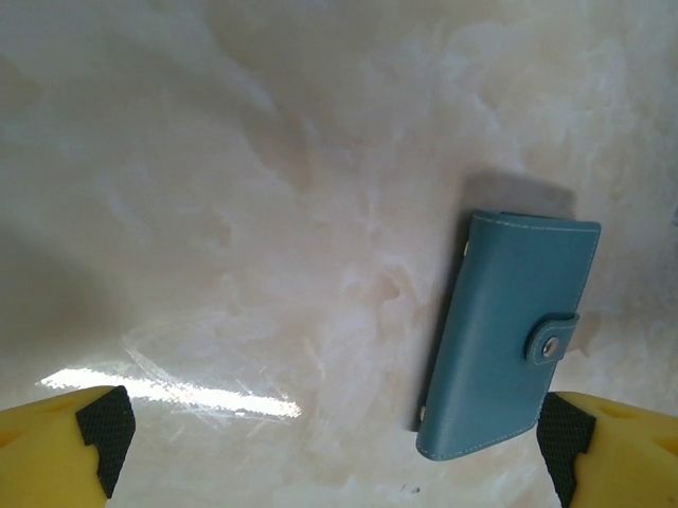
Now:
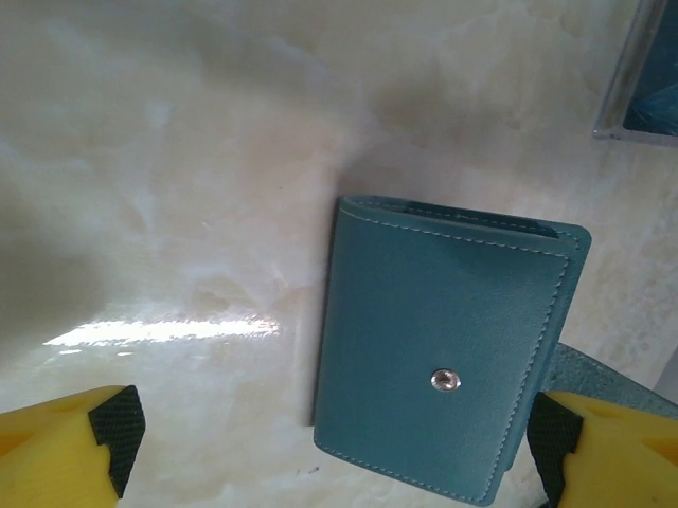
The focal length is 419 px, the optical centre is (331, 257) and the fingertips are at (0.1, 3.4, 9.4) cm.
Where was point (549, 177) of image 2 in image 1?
[635, 249]
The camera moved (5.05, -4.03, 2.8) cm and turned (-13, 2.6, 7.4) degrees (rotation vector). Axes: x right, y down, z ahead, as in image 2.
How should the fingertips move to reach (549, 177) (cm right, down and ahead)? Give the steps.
Same point in image 1: (635, 249)
Lens distortion: small
Corrected for the turn = (635, 249) rotated by (13, -2.6, -7.4) degrees = (609, 115)
Disparity in y = 115 - 177 = -62 px
Pixels from centre = 115 - 257 = -142 px
Depth = (focal length * move down - pixels from centre * move ahead) / disparity = (419 * (-4.03) - (-142) * 2.8) / (-62) = (-1688.57 - (-397.6)) / (-62) = -1290.97 / (-62) = 20.8 cm
Right of the camera = (x - centre x) * depth / focal length = (549 - 331) * 20.8 / 419 = 10.8 cm
Down from the camera = (y - centre y) * depth / focal length = (177 - 257) * 20.8 / 419 = -4.0 cm
Offset = (right, down, depth) - fingertips = (10.8, -4.0, 20.8) - (0.1, 3.4, 9.4) = (10.7, -7.4, 11.4) cm
Between the fingers? no
